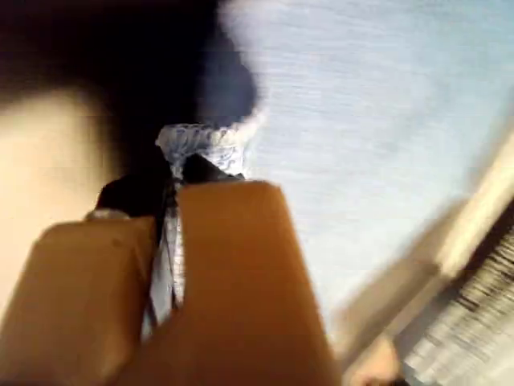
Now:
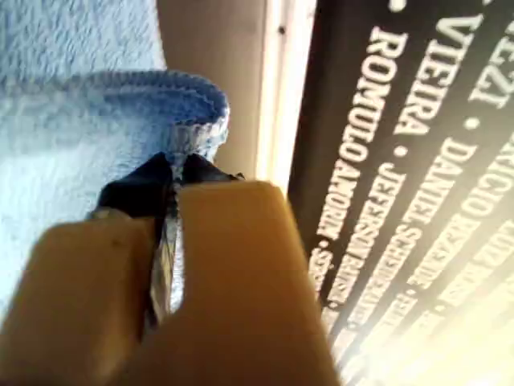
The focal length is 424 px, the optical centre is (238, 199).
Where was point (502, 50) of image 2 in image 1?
out of view
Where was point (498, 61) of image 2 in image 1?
out of view
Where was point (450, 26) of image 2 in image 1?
out of view
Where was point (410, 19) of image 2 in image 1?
out of view
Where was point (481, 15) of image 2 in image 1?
out of view
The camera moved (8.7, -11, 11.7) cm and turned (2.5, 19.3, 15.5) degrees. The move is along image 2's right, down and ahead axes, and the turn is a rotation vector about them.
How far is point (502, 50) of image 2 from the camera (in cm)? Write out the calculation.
Match in image 1: out of view, so can't triangulate
Depth by eye ≈ 29.3 cm
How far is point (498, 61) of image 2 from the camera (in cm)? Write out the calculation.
Match in image 1: out of view, so can't triangulate
Depth by eye ≈ 30.0 cm
